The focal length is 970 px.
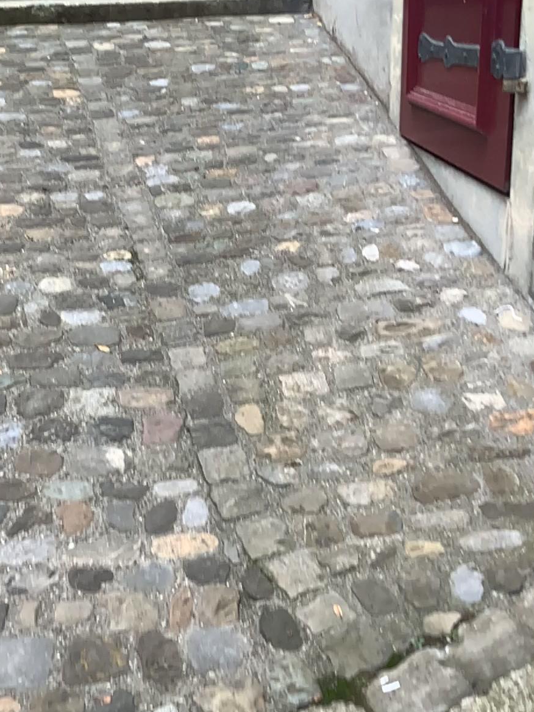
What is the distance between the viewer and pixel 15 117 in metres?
3.41

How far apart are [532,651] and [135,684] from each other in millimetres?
603

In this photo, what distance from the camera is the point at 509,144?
2351 millimetres

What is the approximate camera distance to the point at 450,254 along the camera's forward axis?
2.53 meters

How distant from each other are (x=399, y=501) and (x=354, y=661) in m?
0.37

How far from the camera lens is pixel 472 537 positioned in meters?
1.70

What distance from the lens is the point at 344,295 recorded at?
93.4 inches

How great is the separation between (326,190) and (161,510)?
1399 mm

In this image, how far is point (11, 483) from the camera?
1.82m

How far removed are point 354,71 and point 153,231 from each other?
1536mm

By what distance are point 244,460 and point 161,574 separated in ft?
1.08

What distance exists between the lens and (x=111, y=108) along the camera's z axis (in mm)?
3511

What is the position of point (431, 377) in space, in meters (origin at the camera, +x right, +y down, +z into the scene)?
(0.35, 0.05, 2.08)

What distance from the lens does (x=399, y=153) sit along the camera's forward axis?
3.12 meters

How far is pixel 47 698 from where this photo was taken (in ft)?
4.66

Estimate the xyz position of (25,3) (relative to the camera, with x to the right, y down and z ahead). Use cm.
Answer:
(-118, -171, 465)

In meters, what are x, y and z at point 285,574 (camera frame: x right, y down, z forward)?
(0.03, 0.37, 1.66)

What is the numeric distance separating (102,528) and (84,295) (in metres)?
0.81
